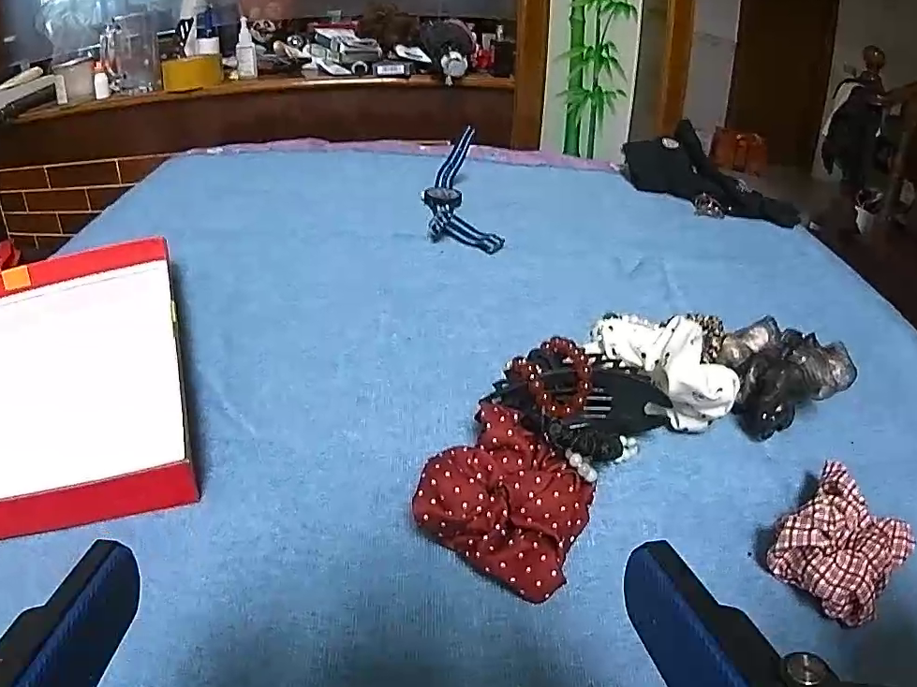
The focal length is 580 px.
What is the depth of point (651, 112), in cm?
87.5
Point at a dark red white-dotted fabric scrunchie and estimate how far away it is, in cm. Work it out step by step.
Location: (506, 503)
Edge pixels: (441, 452), (571, 545)
Span in the image = sqrt((571 - 441)^2 + (545 - 452)^2) = 160 px
Real span ≈ 7.0 cm
Depth = focal length * real span / span in the image = 580 * 7.0 / 160 = 25.4 cm
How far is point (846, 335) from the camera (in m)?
0.397
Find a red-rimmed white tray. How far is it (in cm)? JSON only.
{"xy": [16, 401], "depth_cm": 30.6}
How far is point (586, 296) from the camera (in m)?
0.430
